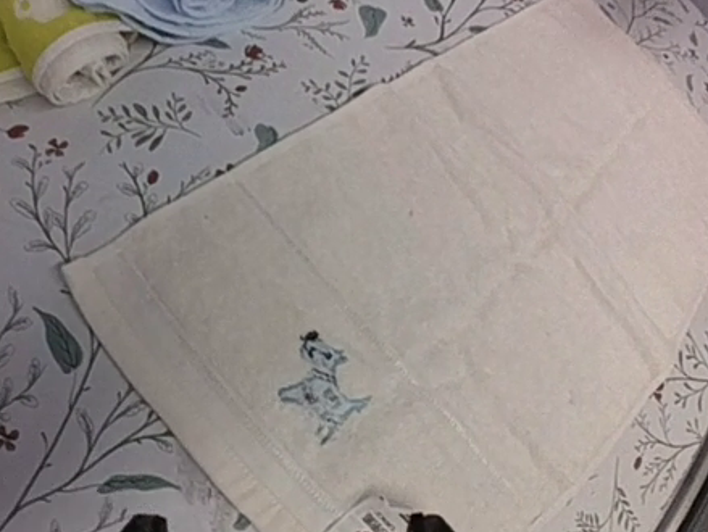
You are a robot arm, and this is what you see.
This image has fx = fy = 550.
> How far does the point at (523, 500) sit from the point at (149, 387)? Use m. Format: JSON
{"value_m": 0.191}
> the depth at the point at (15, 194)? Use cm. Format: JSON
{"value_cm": 23.5}
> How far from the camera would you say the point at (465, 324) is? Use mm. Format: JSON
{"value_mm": 280}
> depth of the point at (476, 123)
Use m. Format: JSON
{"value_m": 0.334}
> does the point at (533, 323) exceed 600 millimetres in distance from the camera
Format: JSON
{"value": false}
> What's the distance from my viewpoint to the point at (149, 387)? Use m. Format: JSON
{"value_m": 0.223}
